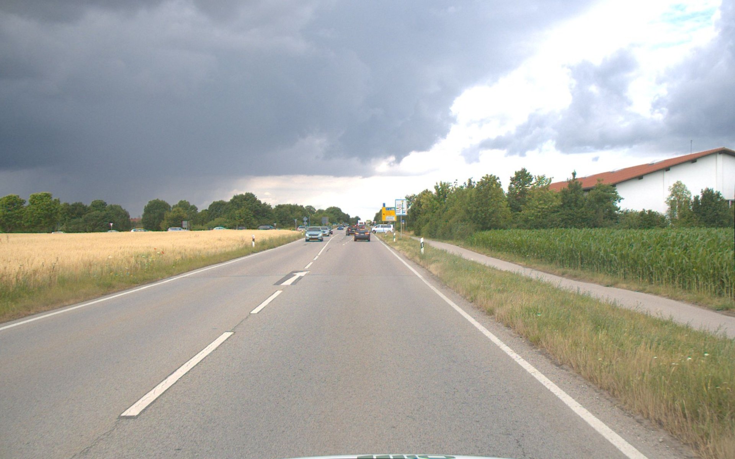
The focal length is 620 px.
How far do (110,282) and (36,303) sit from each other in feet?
11.2

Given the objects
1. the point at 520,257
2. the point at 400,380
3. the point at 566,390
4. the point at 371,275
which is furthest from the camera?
the point at 520,257

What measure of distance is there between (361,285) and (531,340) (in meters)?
8.58

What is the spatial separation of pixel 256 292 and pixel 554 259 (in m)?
18.5

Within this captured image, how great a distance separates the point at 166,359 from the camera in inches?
283

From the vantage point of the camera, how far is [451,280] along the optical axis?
16494 mm

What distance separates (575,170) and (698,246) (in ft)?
159

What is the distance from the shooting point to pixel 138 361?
706cm

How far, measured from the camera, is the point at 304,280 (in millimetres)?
17561

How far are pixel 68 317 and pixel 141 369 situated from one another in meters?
5.25

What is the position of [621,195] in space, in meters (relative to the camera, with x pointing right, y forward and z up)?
(28.60, 71.24, 3.30)

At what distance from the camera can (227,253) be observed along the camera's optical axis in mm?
34180

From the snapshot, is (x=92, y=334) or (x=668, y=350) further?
(x=92, y=334)

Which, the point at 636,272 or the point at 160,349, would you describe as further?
the point at 636,272

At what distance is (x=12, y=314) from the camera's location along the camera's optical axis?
11272 mm

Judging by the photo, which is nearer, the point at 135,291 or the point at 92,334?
the point at 92,334

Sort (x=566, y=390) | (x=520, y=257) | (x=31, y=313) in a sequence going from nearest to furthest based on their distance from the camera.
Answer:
(x=566, y=390)
(x=31, y=313)
(x=520, y=257)

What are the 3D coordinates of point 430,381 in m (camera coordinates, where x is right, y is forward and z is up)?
(0.58, 6.24, -1.50)

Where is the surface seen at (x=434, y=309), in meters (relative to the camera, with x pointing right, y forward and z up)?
(1.16, 11.74, -1.52)

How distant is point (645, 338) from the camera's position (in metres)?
7.09

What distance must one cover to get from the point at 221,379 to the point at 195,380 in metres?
0.27

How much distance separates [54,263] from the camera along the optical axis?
1606 cm

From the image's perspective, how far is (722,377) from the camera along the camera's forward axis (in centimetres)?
464
